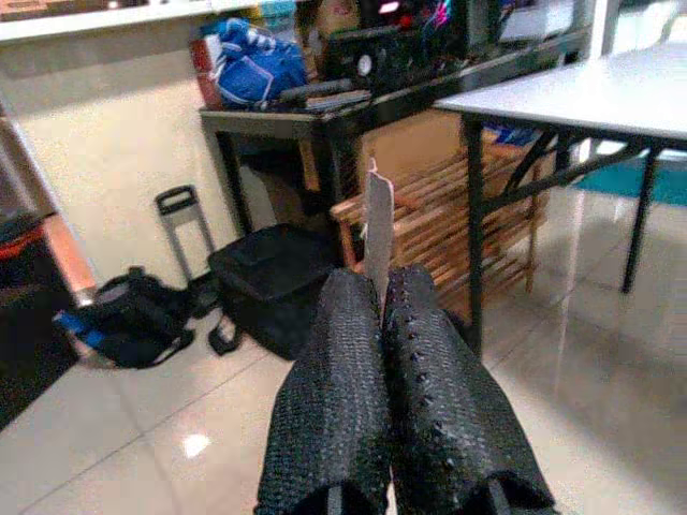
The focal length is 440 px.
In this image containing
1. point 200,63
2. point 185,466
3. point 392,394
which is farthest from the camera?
point 200,63

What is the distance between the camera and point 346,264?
3.587ft

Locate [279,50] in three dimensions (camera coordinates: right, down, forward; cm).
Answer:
(-18.6, -55.9, 121.1)

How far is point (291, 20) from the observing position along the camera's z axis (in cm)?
134.7

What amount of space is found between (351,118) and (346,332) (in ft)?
3.241

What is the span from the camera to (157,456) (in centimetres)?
96.7

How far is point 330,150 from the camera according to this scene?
999 millimetres

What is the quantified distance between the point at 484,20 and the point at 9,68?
1.262 metres

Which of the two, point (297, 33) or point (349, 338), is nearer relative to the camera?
point (349, 338)

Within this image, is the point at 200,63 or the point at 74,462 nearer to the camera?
the point at 74,462

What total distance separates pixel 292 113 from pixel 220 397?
726mm

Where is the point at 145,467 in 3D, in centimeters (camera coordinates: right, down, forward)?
(-44.3, 47.8, 94.9)

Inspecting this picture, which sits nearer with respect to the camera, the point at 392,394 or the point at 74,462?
the point at 392,394

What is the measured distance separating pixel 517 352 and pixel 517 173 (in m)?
0.469

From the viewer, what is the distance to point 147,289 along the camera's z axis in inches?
47.69

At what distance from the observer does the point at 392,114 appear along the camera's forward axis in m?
1.070

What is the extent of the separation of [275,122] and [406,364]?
1.099 metres

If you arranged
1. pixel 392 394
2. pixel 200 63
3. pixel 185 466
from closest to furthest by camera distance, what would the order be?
1. pixel 392 394
2. pixel 185 466
3. pixel 200 63

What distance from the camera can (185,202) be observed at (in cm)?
138.4

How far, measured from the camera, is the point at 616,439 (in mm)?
855

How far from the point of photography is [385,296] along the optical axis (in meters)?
0.088

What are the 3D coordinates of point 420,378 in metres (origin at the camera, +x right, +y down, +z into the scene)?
(0.011, 0.018, 0.063)

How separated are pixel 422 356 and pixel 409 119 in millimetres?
1128
